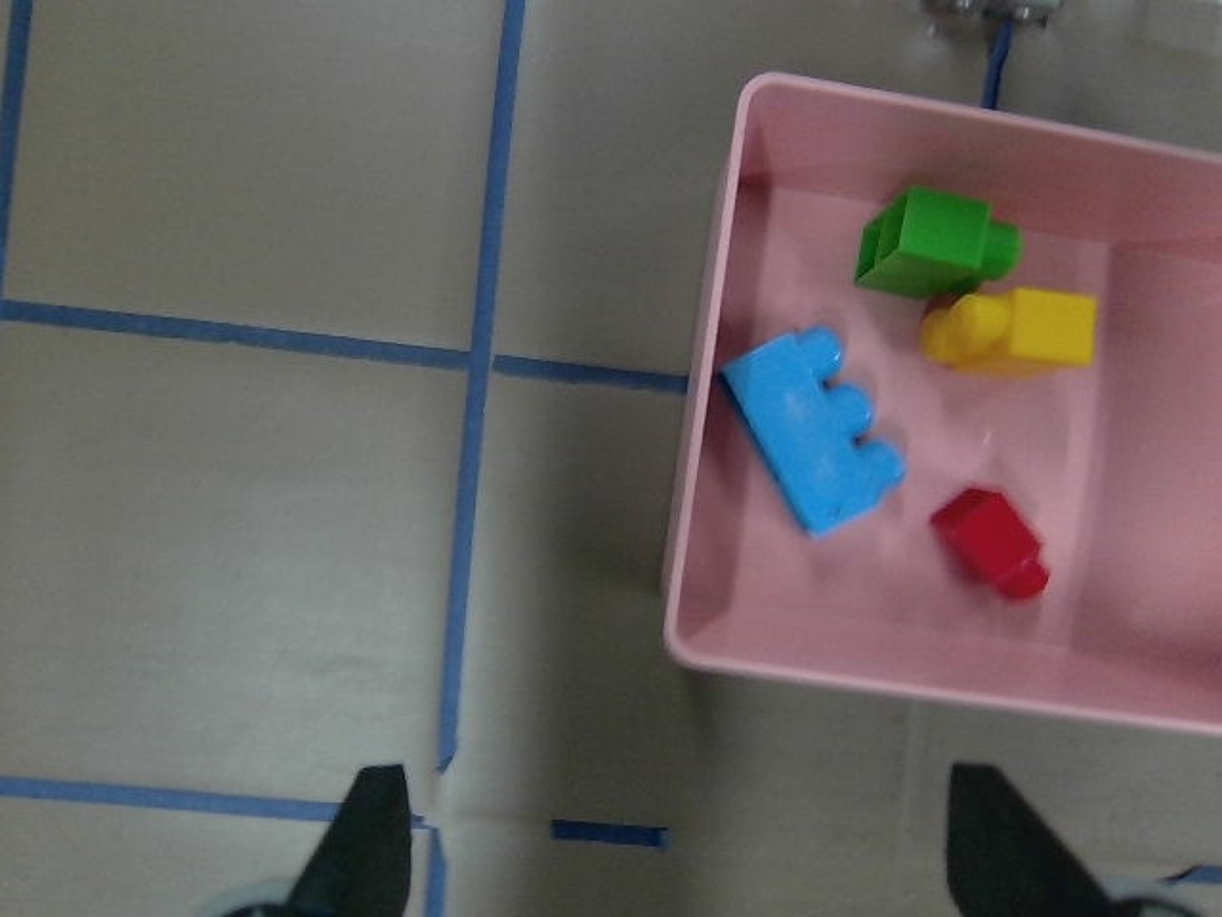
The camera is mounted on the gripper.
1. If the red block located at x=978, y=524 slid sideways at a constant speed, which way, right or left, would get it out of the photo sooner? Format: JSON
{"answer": "right"}
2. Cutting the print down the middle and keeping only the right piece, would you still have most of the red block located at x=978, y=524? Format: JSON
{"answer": "yes"}
